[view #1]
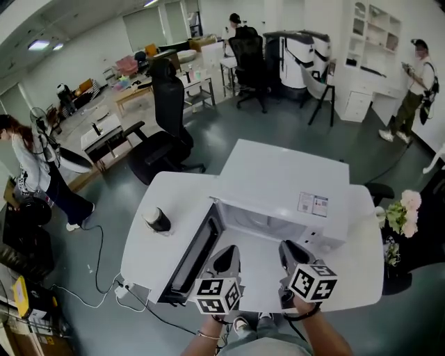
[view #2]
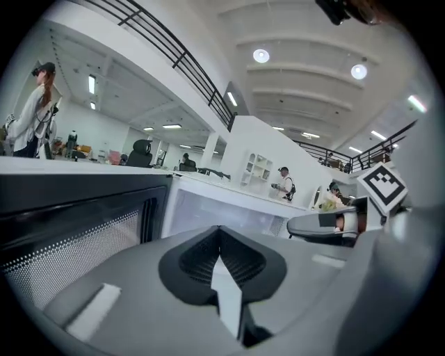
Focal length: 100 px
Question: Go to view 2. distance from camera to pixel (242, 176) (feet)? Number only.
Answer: 10.0

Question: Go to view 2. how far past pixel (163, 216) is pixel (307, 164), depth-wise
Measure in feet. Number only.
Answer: 8.3

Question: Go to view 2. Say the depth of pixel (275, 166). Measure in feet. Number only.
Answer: 9.8

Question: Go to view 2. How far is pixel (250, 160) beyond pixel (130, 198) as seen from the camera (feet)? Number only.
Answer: 9.5

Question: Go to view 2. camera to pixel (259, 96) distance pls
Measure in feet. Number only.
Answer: 12.7

